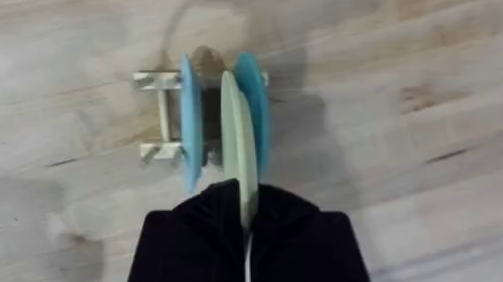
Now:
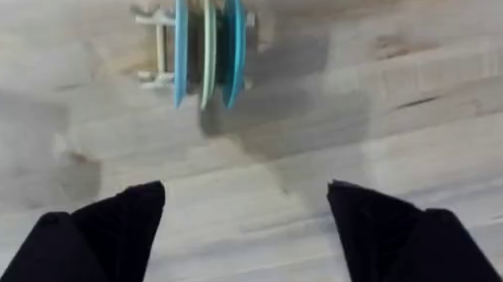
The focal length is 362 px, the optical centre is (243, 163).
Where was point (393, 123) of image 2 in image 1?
[422, 179]
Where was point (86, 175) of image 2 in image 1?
[87, 256]
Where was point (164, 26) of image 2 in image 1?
[167, 90]
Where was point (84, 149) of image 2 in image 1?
[83, 229]
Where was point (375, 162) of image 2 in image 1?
[403, 220]
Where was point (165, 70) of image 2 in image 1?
[170, 138]
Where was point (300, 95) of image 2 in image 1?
[320, 155]
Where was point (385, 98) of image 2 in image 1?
[413, 153]
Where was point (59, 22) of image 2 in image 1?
[48, 93]
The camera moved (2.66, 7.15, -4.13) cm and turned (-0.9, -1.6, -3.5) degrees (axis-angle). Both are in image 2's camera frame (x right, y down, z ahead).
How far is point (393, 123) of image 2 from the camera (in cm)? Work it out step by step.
Match in image 1: (422, 179)
Lens distortion: small
With the camera's turn undone = (422, 179) rotated by (0.9, 1.6, 3.5) degrees = (433, 185)
Disparity in y = 185 - 123 = 62 px
Pixels from centre = 185 - 163 = 22 px
Depth = (focal length * move down - pixels from centre * move ahead) / disparity = (362 * 7.15 - 22 * (-4.13)) / 62 = (2588.3 - (-90.86)) / 62 = 2679.16 / 62 = 43.2 cm
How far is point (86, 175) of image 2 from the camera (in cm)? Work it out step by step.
Match in image 1: (87, 256)
Lens distortion: small
With the camera's turn undone = (87, 256) rotated by (0.9, 1.6, 3.5) degrees = (94, 240)
Disparity in y = 240 - 175 = 65 px
Pixels from centre = 240 - 163 = 77 px
Depth = (focal length * move down - pixels from centre * move ahead) / disparity = (362 * 7.15 - 77 * (-4.13)) / 65 = (2588.3 - (-318.01)) / 65 = 2906.31 / 65 = 44.7 cm
